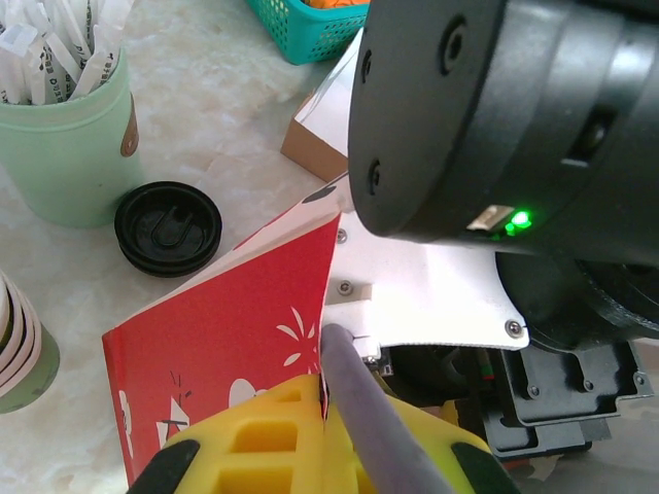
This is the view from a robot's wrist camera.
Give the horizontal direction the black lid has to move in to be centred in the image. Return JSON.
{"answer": "right"}

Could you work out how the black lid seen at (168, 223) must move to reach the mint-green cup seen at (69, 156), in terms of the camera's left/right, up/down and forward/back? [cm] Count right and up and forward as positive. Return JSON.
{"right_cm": -3.5, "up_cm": 4.1, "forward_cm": -9.2}

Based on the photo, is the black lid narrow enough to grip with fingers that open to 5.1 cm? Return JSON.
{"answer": false}

